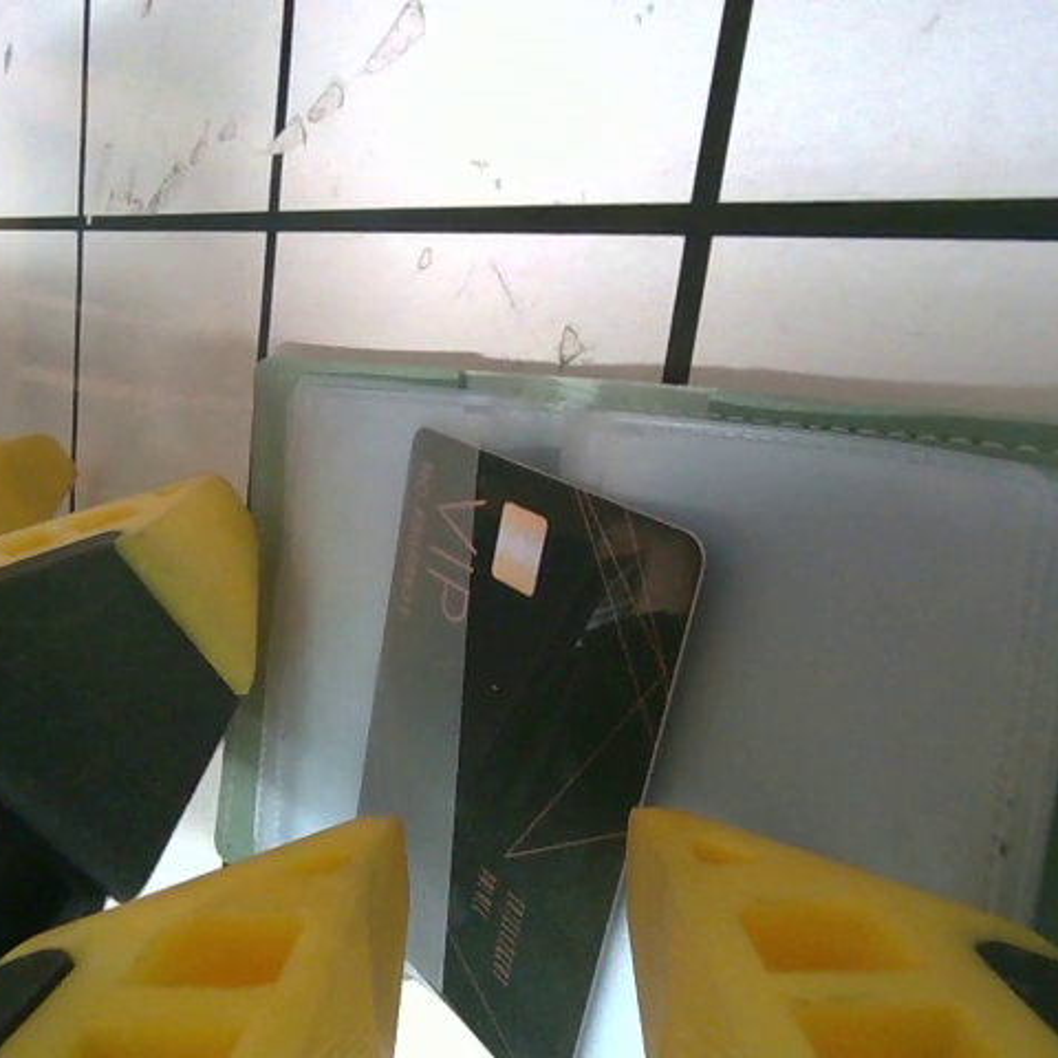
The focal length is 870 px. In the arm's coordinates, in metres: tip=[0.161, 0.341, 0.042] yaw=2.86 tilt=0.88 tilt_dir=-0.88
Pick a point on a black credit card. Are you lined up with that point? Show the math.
Black credit card: at (552, 706)
Spot straight below the gripper: (651, 803)
Gap right in the picture ≈ -0.016 m
Gap up in the picture ≈ 0.011 m
Picture right, in the arm's axes = (cos(yaw), sin(yaw)) = (cos(2.86), sin(2.86)) = (-0.961, 0.278)
Picture up, in the arm's axes = (-sin(yaw), cos(yaw)) = (-0.278, -0.961)
Move = gap right × picture right + gap up × picture up = -0.016 × (-0.961, 0.278) + 0.011 × (-0.278, -0.961) = (0.012, -0.015) m
New position = tip + move = (0.161, 0.341) + (0.012, -0.015) = (0.173, 0.326) m
Length of the move = √(0.012² + (-0.015)²) = 0.019 m
Lined up (within 0.02 m)? 0.019 < 0.02, so yes
